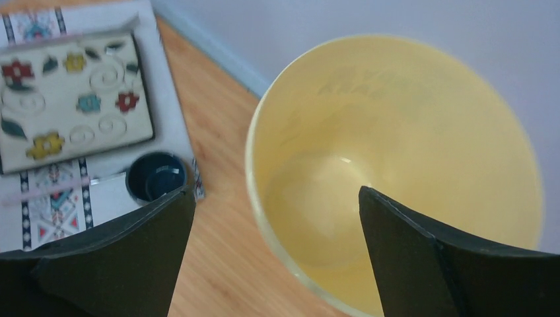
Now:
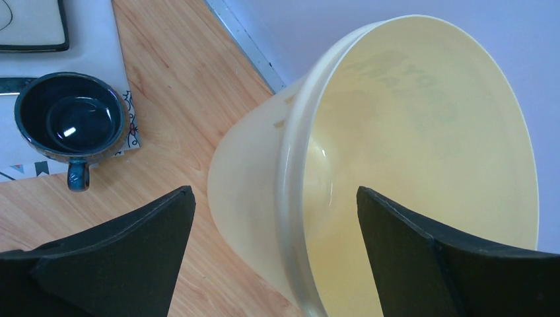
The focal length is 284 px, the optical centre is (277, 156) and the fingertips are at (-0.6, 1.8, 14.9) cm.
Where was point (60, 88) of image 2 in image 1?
[150, 162]
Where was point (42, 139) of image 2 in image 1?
[142, 198]
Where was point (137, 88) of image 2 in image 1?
[200, 155]
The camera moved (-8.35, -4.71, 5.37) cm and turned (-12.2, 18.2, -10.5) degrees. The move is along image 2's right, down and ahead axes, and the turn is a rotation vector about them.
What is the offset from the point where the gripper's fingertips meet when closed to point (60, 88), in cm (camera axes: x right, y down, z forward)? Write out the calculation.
Match in image 1: (150, 162)
Lens distortion: small
Corrected for the turn = (150, 162) rotated by (12.2, -18.2, 10.5) degrees = (20, 55)
Shift in x = 20 - 60 = -40 px
Pixels from centre = 20 - 277 = -257 px
Depth = (focal length * move right - pixels from centre * move ahead) / shift = (284 * (-8.35) - (-257) * 5.37) / (-40) = (-2371.4 - (-1380.09)) / (-40) = -991.31 / (-40) = 24.8 cm
Right of the camera: about -19.2 cm
Down from the camera: about -6.1 cm
From the fingertips = (right, down, depth) - fingertips = (-19.2, -6.1, 24.8) - (-0.6, 1.8, 14.9) = (-18.6, -7.9, 9.9) cm
Between the fingers? no
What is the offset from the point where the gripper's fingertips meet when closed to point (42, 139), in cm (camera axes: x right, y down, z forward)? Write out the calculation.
Match in image 1: (142, 198)
Lens distortion: small
Corrected for the turn = (142, 198) rotated by (12.2, -18.2, 10.5) degrees = (5, 98)
Shift in y = 98 - 139 = -41 px
Pixels from centre = 98 - 156 = -58 px
Depth = (focal length * move down - pixels from centre * move ahead) / shift = (284 * (-4.71) - (-58) * 5.37) / (-41) = (-1337.64 - (-311.46)) / (-41) = -1026.18 / (-41) = 25.0 cm
Right of the camera: about -20.9 cm
Down from the camera: about -1.6 cm
From the fingertips = (right, down, depth) - fingertips = (-20.9, -1.6, 25.0) - (-0.6, 1.8, 14.9) = (-20.3, -3.4, 10.1) cm
Between the fingers? no
